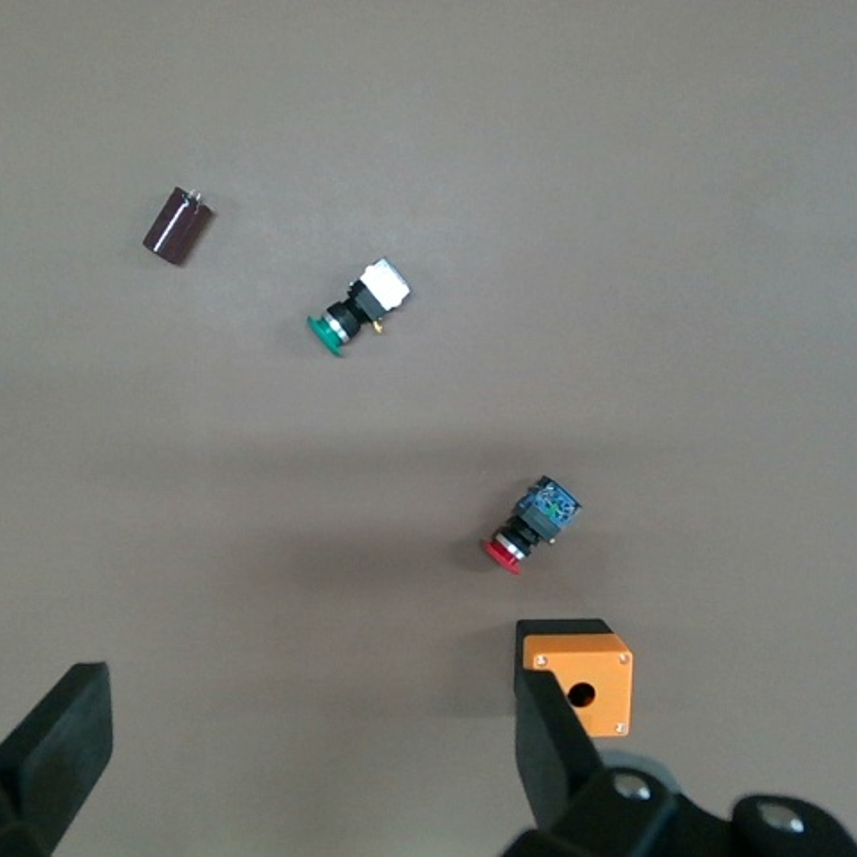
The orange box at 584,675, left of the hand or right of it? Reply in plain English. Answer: To grasp the orange box at 584,675, the jaws have to slide right.
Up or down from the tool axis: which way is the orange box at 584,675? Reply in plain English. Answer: To aim directly at the orange box at 584,675, the end effector must shift, in its own frame, down.
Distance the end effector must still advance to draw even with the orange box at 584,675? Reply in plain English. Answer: The along-axis distance from the fingertips to the orange box at 584,675 works out to 34.8 centimetres.
